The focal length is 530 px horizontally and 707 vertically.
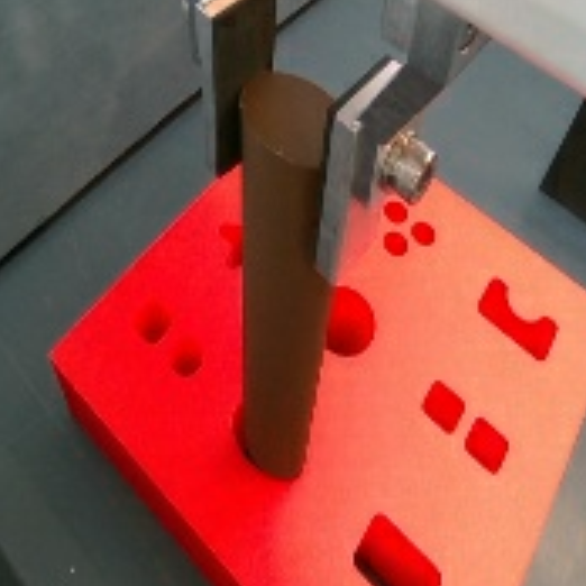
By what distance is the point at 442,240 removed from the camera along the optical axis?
330 mm

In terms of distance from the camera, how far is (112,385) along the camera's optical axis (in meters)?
0.261

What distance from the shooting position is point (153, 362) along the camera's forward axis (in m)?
0.270

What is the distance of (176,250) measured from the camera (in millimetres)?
305

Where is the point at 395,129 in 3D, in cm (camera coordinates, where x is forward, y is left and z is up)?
(10.8, -2.1, 2.5)

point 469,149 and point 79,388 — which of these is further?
point 469,149

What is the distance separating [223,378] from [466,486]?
125 mm

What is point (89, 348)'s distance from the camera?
0.884 feet

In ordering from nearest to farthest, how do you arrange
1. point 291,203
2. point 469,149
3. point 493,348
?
1. point 291,203
2. point 493,348
3. point 469,149

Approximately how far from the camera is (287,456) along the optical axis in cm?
23.2

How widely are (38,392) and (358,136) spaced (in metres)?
0.268

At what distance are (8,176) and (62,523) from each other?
179mm

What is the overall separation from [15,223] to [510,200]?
36.9 cm

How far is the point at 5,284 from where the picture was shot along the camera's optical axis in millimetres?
339

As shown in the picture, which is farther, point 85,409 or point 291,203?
point 85,409

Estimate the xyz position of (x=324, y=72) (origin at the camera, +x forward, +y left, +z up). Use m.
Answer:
(0.477, -0.028, 0.148)

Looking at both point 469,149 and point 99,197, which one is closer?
point 99,197

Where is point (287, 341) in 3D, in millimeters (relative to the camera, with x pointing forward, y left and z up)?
(178, 2, -12)

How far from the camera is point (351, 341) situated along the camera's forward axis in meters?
0.331

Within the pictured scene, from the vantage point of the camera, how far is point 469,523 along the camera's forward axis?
25.2 cm

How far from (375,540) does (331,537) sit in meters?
0.037

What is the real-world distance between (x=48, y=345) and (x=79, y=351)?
7.0cm

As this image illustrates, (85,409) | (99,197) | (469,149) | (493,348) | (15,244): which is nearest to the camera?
(85,409)
